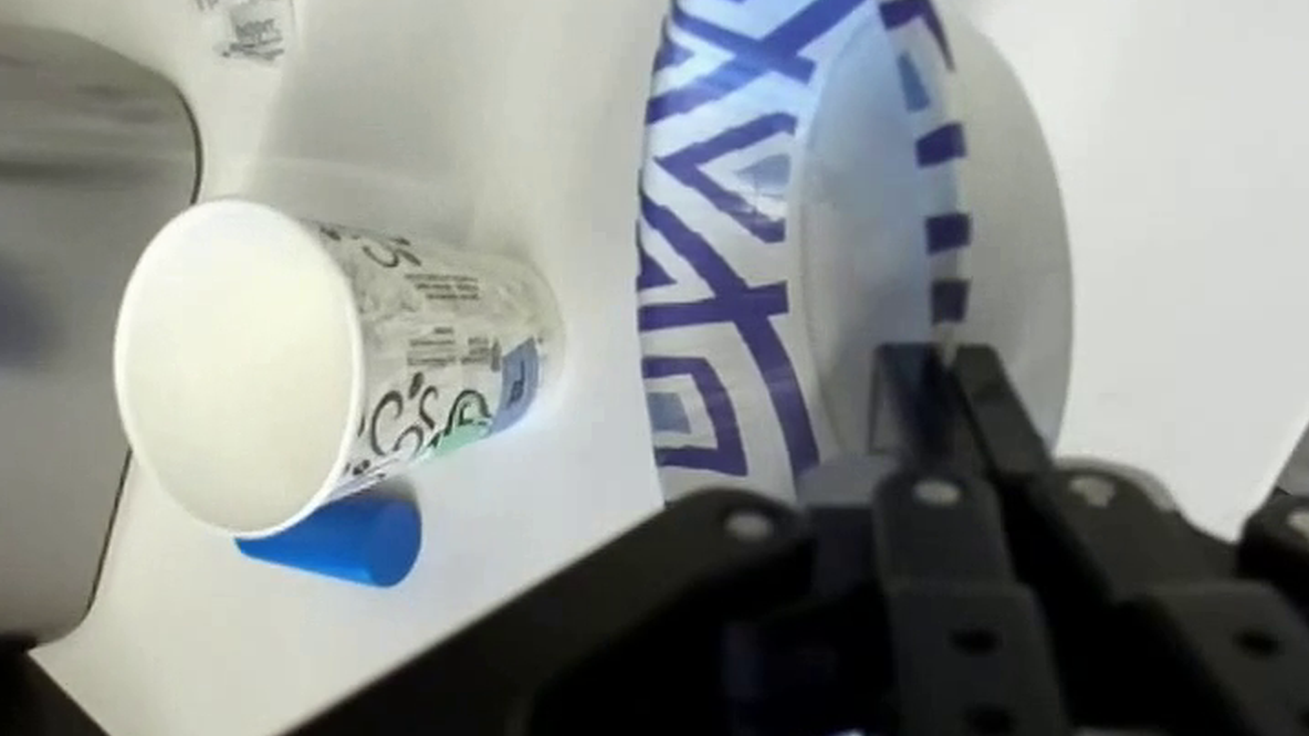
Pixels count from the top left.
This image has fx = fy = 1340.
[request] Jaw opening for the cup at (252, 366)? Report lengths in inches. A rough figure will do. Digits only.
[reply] 3
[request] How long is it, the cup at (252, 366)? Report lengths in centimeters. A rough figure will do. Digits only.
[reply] 11
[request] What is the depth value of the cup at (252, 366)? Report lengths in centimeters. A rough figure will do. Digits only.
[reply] 37
